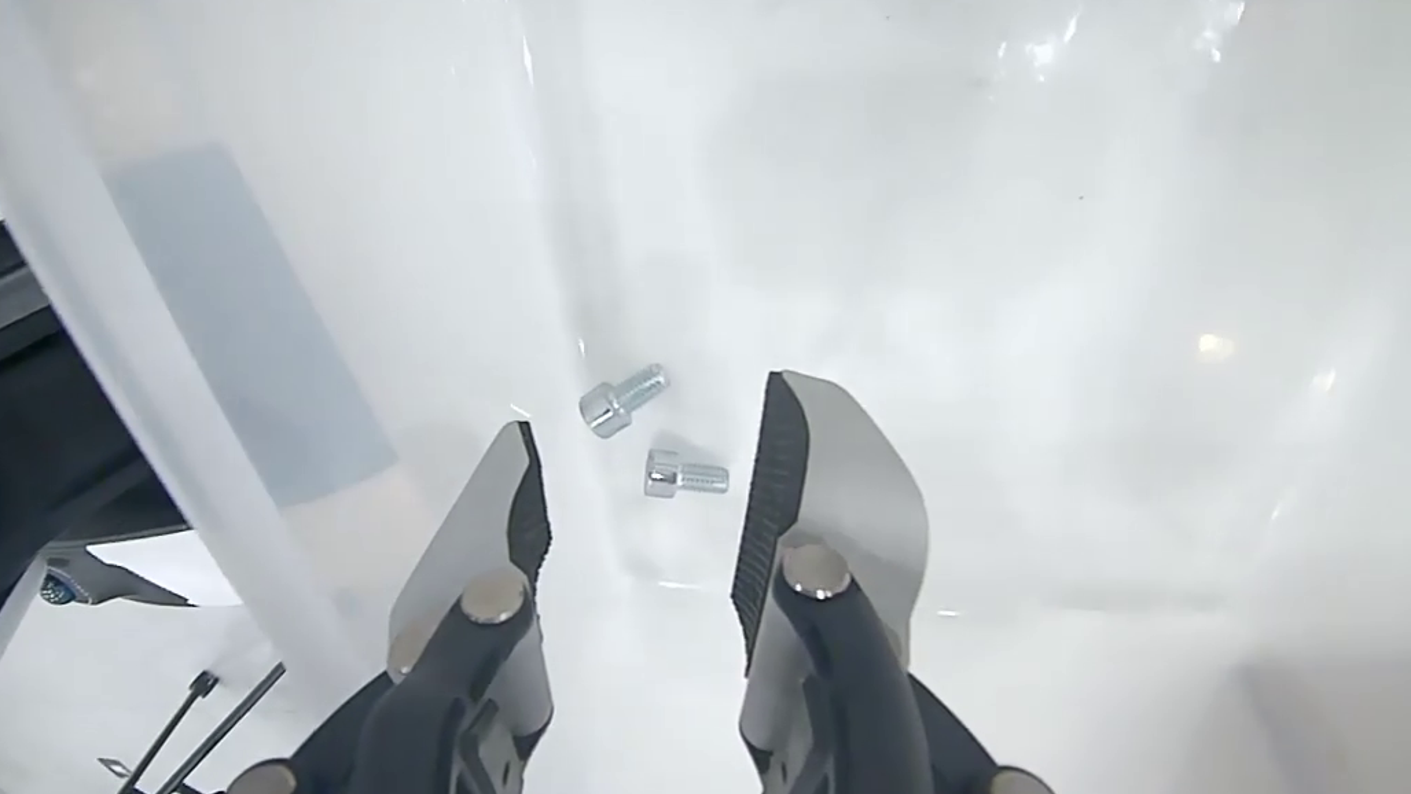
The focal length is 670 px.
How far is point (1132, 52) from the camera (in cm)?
11.4
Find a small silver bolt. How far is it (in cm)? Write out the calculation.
Location: (606, 411)
Edges: (585, 423), (664, 371)
Size in the image = √((664 - 585)² + (423 - 371)²) = 95 px
Actual size ≈ 2.6 cm
Depth = focal length × actual size / size in the image = 670 × 2.6 / 95 = 18.3 cm
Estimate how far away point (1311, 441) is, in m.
0.15
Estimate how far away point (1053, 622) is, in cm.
19.1
